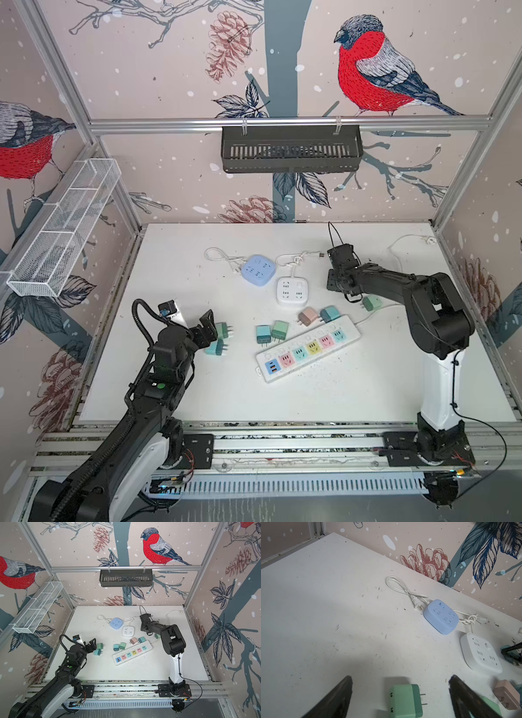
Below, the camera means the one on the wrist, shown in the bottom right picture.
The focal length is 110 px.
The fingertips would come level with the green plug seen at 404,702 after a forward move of 31 millimetres.
